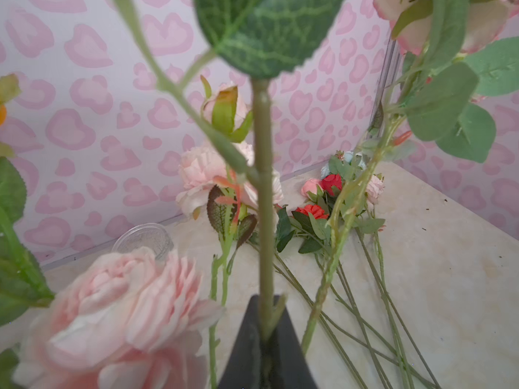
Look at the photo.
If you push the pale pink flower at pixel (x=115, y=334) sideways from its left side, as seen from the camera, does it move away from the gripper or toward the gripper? toward the gripper
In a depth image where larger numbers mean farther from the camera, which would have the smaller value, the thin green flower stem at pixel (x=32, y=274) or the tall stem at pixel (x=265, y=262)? the tall stem
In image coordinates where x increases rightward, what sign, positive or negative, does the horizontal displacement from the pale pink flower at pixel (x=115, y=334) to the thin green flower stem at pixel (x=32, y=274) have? negative
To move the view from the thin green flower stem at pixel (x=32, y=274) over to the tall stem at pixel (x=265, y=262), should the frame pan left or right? right
